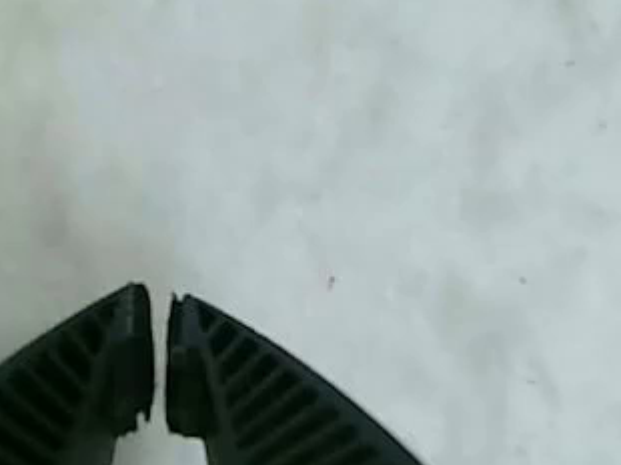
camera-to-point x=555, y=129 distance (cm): 19.1
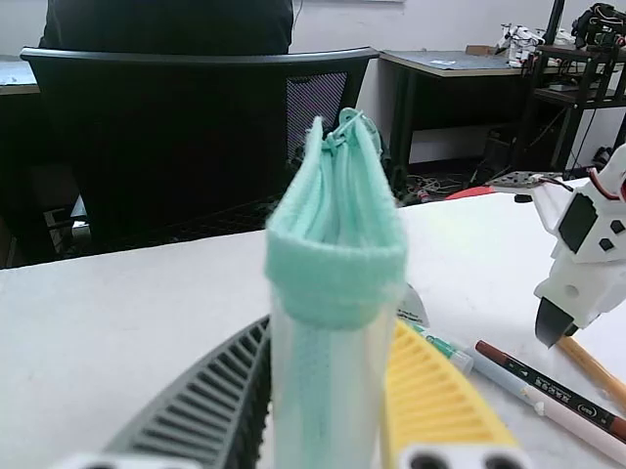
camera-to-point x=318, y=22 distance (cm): 200.1
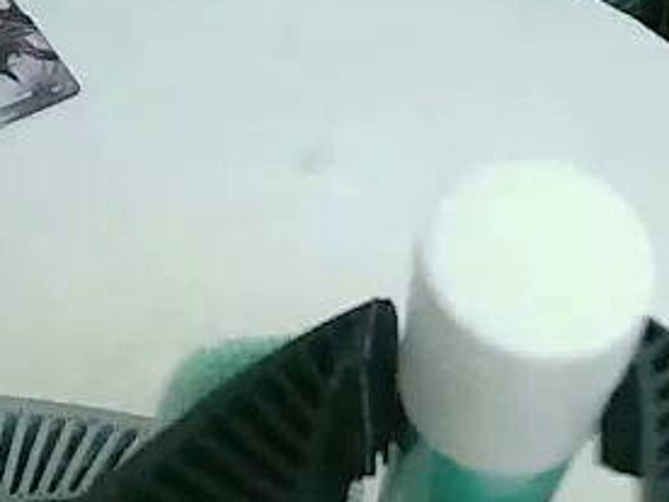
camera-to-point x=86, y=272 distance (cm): 43.1
